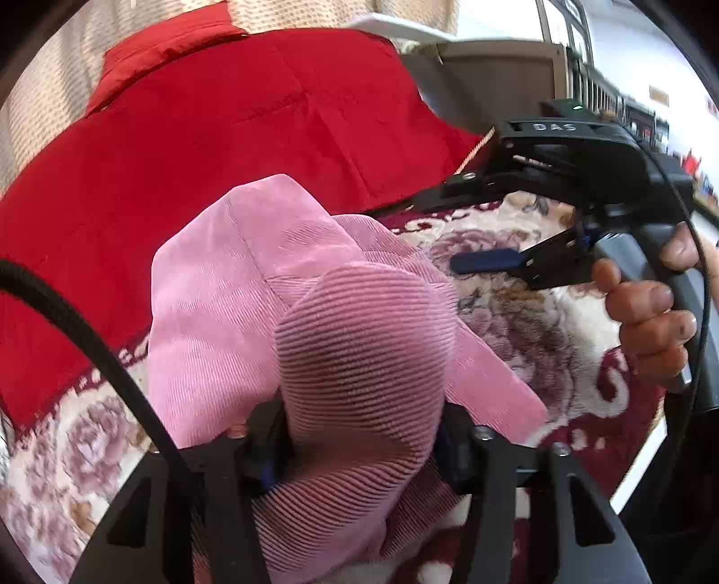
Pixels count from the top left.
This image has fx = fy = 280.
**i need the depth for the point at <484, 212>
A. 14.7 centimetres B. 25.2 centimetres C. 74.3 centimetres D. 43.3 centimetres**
D

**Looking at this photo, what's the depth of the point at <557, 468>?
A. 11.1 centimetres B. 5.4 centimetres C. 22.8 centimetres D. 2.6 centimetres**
B

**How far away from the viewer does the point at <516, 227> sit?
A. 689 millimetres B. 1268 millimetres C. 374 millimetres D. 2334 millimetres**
C

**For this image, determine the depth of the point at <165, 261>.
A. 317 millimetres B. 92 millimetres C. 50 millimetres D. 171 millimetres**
D

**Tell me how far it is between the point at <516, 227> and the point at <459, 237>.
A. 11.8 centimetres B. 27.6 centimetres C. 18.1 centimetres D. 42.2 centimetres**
A

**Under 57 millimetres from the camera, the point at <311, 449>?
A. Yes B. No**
B

